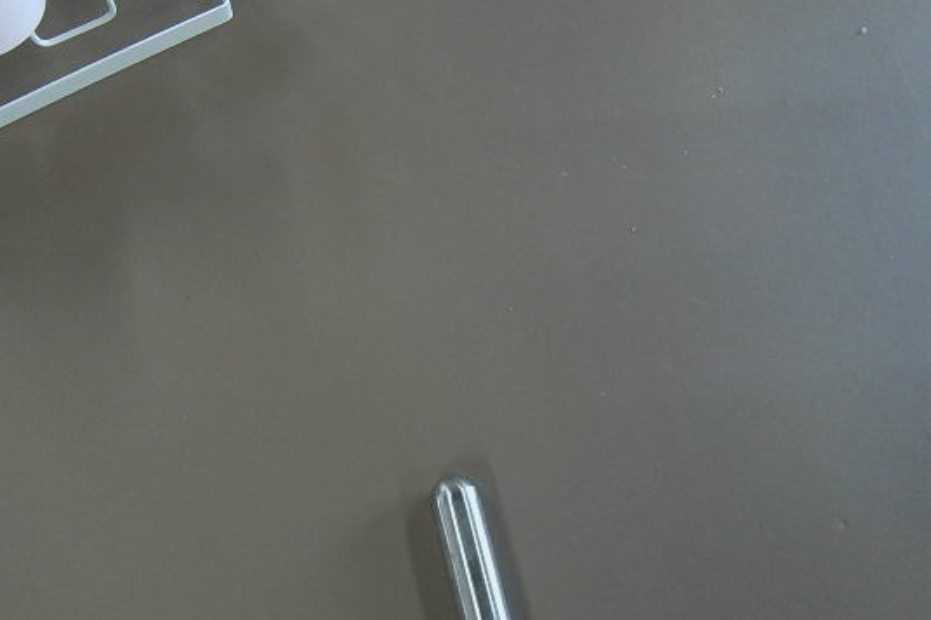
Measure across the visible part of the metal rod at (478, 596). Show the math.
Physical size ≈ 2.2 cm
Opposite edges: (457, 602), (502, 590)
Apparent size = √((502 − 457)² + (602 − 590)²) = 47 px
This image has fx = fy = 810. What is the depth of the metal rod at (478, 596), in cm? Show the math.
Distance = focal length × physical size / apparent size = 810 × 2.2 / 47 = 37.9 cm
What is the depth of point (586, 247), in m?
0.442
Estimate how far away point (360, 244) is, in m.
0.427
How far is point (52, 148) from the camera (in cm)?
42.1
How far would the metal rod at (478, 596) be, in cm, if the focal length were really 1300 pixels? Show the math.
Distance = focal length × physical size / apparent size = 1300 × 2.2 / 47 = 60.9 cm
